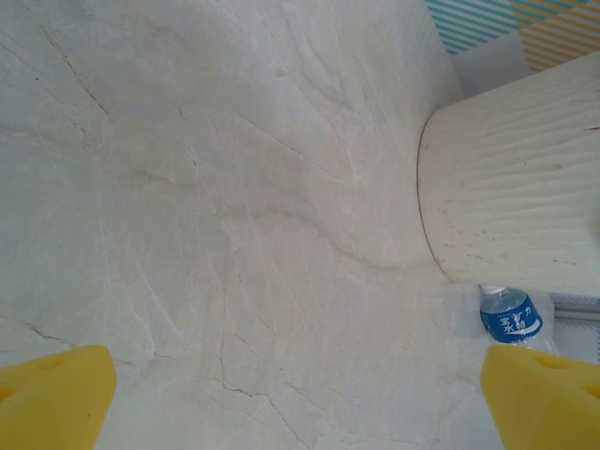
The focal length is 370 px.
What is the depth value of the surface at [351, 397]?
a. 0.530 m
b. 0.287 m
b
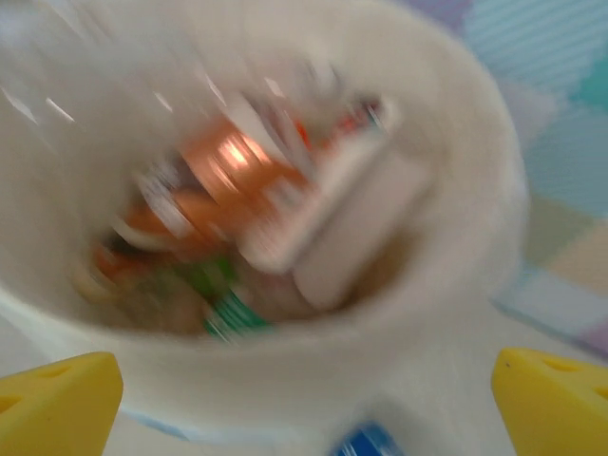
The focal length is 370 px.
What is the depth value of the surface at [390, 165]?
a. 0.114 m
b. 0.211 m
b
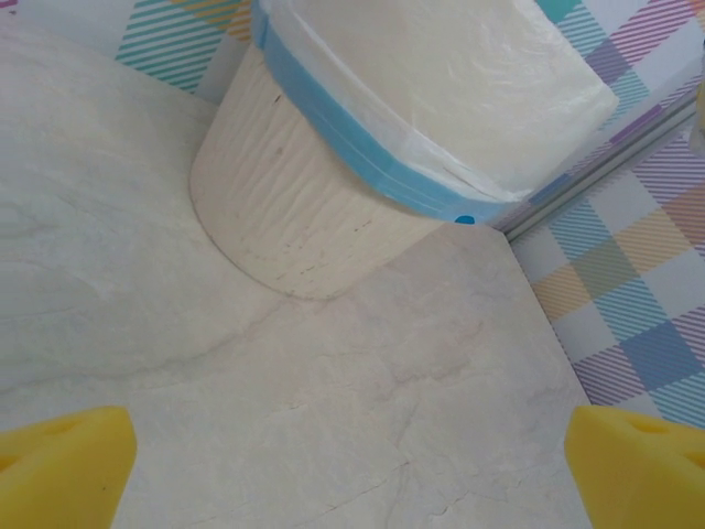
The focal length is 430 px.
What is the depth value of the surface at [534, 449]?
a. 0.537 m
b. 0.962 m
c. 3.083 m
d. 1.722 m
a
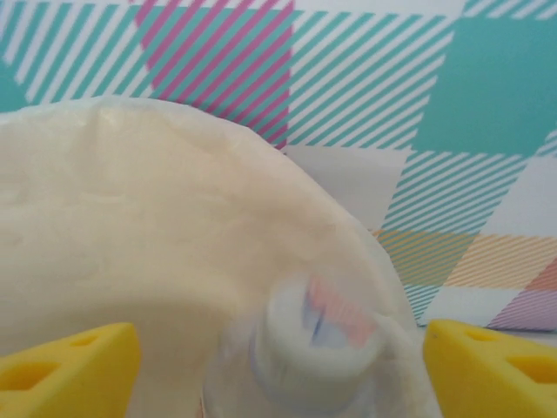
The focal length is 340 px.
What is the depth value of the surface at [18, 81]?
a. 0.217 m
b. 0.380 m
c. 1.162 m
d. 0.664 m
a
